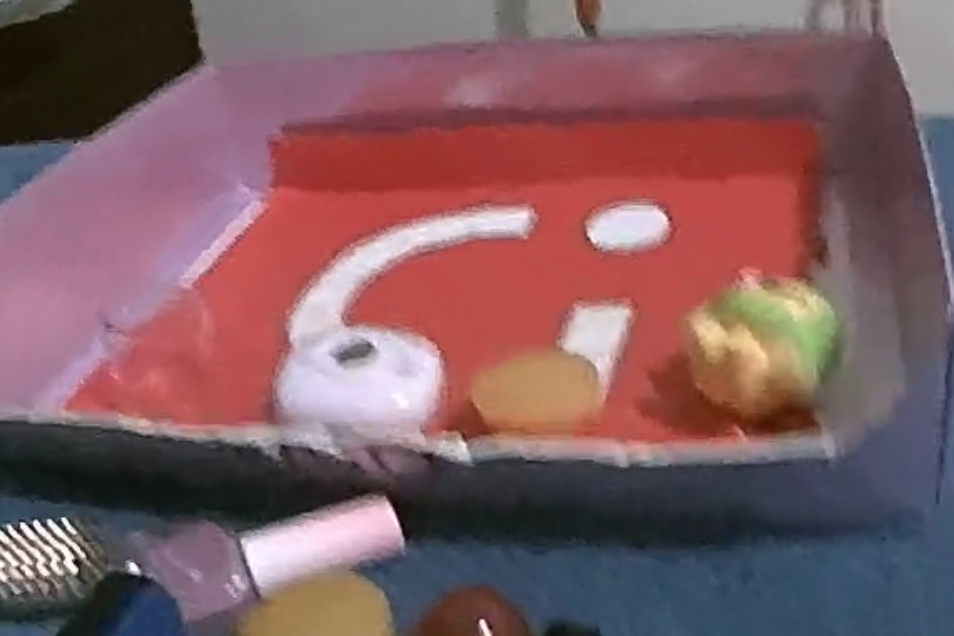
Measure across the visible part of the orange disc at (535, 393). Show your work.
Actual size ≈ 3.9 cm
Edges: (470, 393), (602, 393)
Apparent size = 602 - 470 = 132 px
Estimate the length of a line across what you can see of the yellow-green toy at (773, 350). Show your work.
Actual size ≈ 4.2 cm
Edges: (687, 344), (836, 356)
Apparent size = √((836 - 687)² + (356 - 344)²) = 149 px
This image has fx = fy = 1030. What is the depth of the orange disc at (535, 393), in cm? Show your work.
Depth = focal length × actual size / apparent size = 1030 × 3.9 / 132 = 30.4 cm
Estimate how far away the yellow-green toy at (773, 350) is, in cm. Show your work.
Depth = focal length × actual size / apparent size = 1030 × 4.2 / 149 = 29.0 cm
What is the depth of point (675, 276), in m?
0.38
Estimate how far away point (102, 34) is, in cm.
133.1
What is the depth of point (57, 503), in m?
0.29
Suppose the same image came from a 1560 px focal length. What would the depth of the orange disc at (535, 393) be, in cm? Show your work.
Depth = focal length × actual size / apparent size = 1560 × 3.9 / 132 = 46.1 cm
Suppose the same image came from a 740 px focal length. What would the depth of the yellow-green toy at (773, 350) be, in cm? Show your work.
Depth = focal length × actual size / apparent size = 740 × 4.2 / 149 = 20.9 cm
